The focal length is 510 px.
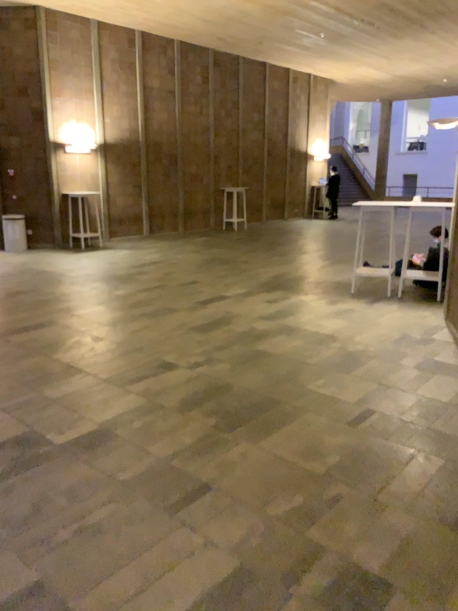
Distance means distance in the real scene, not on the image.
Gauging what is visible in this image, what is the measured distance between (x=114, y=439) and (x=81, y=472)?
14.6 inches

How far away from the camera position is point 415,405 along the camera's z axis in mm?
3543

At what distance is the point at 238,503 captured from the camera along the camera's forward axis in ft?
8.19

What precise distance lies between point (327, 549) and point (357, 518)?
10.8 inches

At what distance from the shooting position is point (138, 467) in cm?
280

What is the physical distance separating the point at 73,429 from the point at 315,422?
1534mm

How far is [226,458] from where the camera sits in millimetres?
2896

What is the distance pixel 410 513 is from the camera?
2.43m

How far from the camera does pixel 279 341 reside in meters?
4.91

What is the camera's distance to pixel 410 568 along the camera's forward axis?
6.87 ft

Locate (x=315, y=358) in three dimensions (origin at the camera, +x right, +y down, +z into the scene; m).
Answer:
(0.76, 0.52, 4.48)

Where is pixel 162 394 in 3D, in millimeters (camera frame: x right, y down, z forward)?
(-482, 696, 3750)

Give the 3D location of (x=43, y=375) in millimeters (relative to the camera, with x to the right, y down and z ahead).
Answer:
(-1478, 606, 4086)

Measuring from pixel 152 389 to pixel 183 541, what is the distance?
1.67 metres

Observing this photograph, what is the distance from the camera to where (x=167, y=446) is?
3.02 metres

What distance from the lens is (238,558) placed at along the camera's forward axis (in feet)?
7.04

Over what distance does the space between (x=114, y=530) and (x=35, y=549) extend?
0.33 metres
